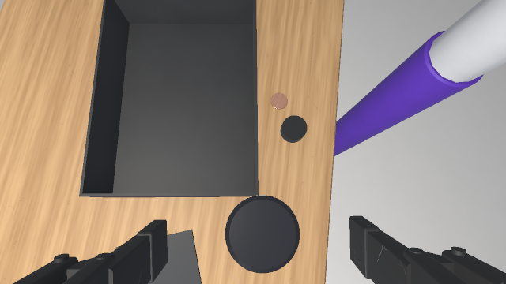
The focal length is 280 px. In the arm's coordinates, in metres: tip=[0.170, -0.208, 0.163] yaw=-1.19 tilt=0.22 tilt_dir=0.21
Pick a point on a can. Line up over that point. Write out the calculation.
Can: at (262, 233)
Spot straight below the gripper: (254, 225)
Offset right in the image ≈ 0.007 m
Offset up in the image ≈ -0.007 m
Image right, in the arm's axes = (cos(yaw), sin(yaw)) = (cos(-1.19), sin(-1.19)) = (0.372, -0.928)
Image up, in the arm's axes = (-sin(yaw), cos(yaw)) = (0.928, 0.372)
Move = offset right · image right + offset up · image up = 0.007 · (0.372, -0.928) + (-0.007) · (0.928, 0.372) = (-0.004, -0.009) m
New position = tip + move = (0.170, -0.208) + (-0.004, -0.009) = (0.166, -0.217) m
Length of the move = √((-0.004)² + (-0.009)²) = 0.010 m
Already lined up (within 0.02 m)? 0.010 < 0.02, so yes
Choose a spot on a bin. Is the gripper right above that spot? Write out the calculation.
Bin: at (174, 101)
Spot straight below the gripper: (254, 225)
Offset right in the image ≈ -0.105 m
Offset up in the image ≈ 0.160 m
Image right, in the arm's axes = (cos(yaw), sin(yaw)) = (cos(-1.19), sin(-1.19)) = (0.372, -0.928)
Image up, in the arm's axes = (-sin(yaw), cos(yaw)) = (0.928, 0.372)
Move = offset right · image right + offset up · image up = -0.105 · (0.372, -0.928) + 0.160 · (0.928, 0.372) = (0.109, 0.157) m
New position = tip + move = (0.170, -0.208) + (0.109, 0.157) = (0.279, -0.051) m
Length of the move = √(0.109² + 0.157²) = 0.191 m
Lined up (within 0.02 m)? 0.191 ≥ 0.02, so no
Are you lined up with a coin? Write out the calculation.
Coin: at (279, 101)
Spot straight below the gripper: (254, 225)
Offset right in the image ≈ 0.043 m
Offset up in the image ≈ 0.158 m
Image right, in the arm's axes = (cos(yaw), sin(yaw)) = (cos(-1.19), sin(-1.19)) = (0.372, -0.928)
Image up, in the arm's axes = (-sin(yaw), cos(yaw)) = (0.928, 0.372)
Move = offset right · image right + offset up · image up = 0.043 · (0.372, -0.928) + 0.158 · (0.928, 0.372) = (0.163, 0.019) m
New position = tip + move = (0.170, -0.208) + (0.163, 0.019) = (0.333, -0.189) m
Length of the move = √(0.163² + 0.019²) = 0.164 m
Lined up (within 0.02 m)? 0.164 ≥ 0.02, so no
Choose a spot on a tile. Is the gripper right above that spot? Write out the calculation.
Tile: at (180, 260)
Spot straight below the gripper: (254, 225)
Offset right in the image ≈ -0.089 m
Offset up in the image ≈ -0.050 m
Image right, in the arm's axes = (cos(yaw), sin(yaw)) = (cos(-1.19), sin(-1.19)) = (0.372, -0.928)
Image up, in the arm's axes = (-sin(yaw), cos(yaw)) = (0.928, 0.372)
Move = offset right · image right + offset up · image up = -0.089 · (0.372, -0.928) + (-0.050) · (0.928, 0.372) = (-0.080, 0.064) m
New position = tip + move = (0.170, -0.208) + (-0.080, 0.064) = (0.090, -0.144) m
Length of the move = √((-0.080)² + 0.064²) = 0.102 m
Lined up (within 0.02 m)? 0.102 ≥ 0.02, so no
